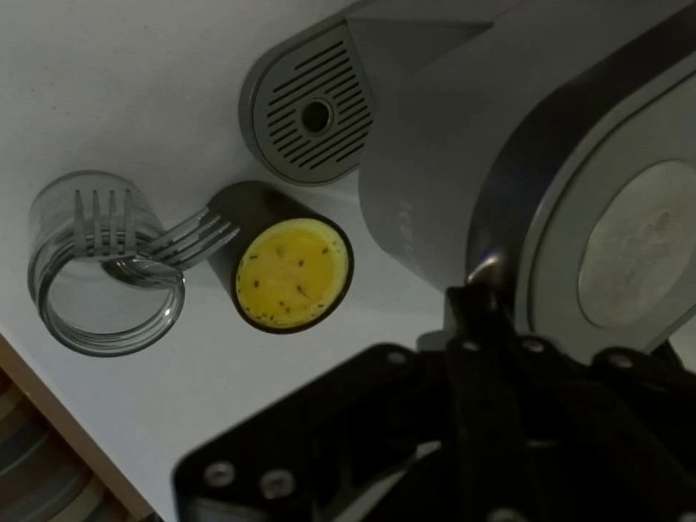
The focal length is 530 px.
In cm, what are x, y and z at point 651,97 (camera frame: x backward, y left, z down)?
(-16.3, -9.6, -5.2)

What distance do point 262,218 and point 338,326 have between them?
7.81 inches

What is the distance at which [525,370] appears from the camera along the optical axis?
0.117 meters

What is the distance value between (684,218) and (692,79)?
49mm

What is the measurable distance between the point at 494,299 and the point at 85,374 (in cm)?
38.5

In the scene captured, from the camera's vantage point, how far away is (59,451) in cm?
51.5

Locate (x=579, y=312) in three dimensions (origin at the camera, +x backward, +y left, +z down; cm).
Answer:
(-17.9, -8.0, 1.8)

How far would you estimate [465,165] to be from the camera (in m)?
0.187

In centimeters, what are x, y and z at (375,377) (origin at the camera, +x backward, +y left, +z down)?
(-11.2, -0.6, 2.5)

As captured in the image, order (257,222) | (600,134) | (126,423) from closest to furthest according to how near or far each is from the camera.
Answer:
(600,134)
(257,222)
(126,423)

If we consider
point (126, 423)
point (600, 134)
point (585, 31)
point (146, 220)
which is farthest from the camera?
point (126, 423)

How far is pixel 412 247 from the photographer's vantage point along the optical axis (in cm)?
22.0

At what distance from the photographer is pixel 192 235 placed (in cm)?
26.8

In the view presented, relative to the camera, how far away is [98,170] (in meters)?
0.379

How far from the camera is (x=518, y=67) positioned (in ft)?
0.667

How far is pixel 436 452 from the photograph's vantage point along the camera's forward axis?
94mm

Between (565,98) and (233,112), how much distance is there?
0.291m

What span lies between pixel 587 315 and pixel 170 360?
375 mm

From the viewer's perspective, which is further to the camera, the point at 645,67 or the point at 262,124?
the point at 262,124

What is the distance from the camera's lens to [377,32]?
1.189 ft

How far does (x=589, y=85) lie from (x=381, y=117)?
0.094 metres

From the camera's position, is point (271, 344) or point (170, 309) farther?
point (271, 344)
